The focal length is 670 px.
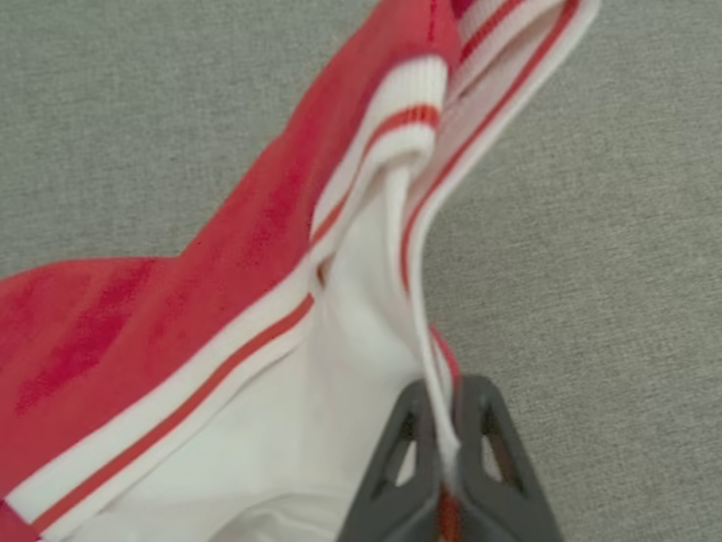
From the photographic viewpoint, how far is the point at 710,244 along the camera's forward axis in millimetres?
224

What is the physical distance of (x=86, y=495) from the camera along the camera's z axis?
152 millimetres

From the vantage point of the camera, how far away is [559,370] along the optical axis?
0.202 metres

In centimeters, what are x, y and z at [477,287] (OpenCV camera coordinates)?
(3.8, 0.6, 21.3)

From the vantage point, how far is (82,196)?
0.742 feet

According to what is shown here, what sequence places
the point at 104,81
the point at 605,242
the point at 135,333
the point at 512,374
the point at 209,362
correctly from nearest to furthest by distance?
the point at 209,362, the point at 135,333, the point at 512,374, the point at 605,242, the point at 104,81

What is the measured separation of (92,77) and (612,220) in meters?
0.189

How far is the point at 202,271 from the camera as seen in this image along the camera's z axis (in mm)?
172

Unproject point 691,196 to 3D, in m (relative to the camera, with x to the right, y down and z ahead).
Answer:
(0.119, -0.027, 0.233)

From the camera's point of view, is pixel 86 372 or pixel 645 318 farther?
pixel 645 318

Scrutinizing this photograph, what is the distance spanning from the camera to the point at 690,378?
0.202 meters

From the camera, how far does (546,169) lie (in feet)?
0.769

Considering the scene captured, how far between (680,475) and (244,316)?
13.9cm

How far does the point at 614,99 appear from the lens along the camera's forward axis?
0.823 feet

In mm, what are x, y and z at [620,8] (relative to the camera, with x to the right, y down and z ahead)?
(106, -107, 273)

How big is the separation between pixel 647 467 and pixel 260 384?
0.122m

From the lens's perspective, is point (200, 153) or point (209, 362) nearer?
point (209, 362)

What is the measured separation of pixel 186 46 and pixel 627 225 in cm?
17.1

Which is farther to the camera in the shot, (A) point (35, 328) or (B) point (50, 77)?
(B) point (50, 77)

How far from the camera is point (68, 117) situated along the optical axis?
0.789ft

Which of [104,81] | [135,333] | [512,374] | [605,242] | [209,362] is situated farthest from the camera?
[104,81]

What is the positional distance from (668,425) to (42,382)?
0.182 m

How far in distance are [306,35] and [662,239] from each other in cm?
15.0
